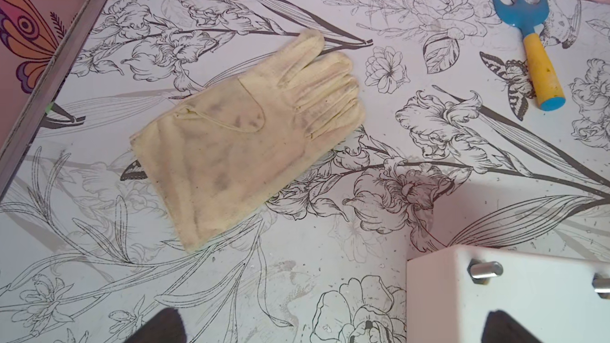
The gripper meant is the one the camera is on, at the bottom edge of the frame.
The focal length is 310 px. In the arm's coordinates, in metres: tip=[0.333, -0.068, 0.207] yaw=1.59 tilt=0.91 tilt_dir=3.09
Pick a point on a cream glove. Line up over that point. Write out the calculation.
Cream glove: pixel (241, 138)
Where the gripper would land: (315, 316)
Gap right in the image ≈ -0.080 m
Gap up in the image ≈ 0.157 m
Image right, in the arm's axes = (cos(yaw), sin(yaw)) = (cos(1.59), sin(1.59)) = (-0.019, 1.000)
Image up, in the arm's axes = (-sin(yaw), cos(yaw)) = (-1.000, -0.019)
Move = gap right * image right + gap up * image up = -0.080 * (-0.019, 1.000) + 0.157 * (-1.000, -0.019) = (-0.155, -0.083) m
New position = tip + move = (0.333, -0.068) + (-0.155, -0.083) = (0.178, -0.151) m
Distance to move = sqrt((-0.155)^2 + (-0.083)^2) = 0.176 m
Lined up before the move (within 0.02 m)? 0.176 >= 0.02, so no
